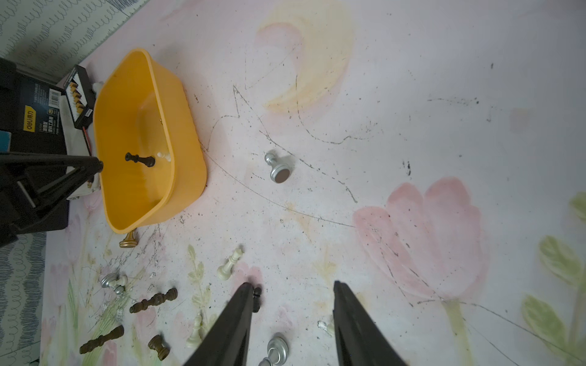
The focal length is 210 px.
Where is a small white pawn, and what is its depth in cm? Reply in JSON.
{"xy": [224, 270], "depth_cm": 26.5}
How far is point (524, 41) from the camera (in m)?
0.17
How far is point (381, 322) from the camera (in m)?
0.20
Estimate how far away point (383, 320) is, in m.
0.20
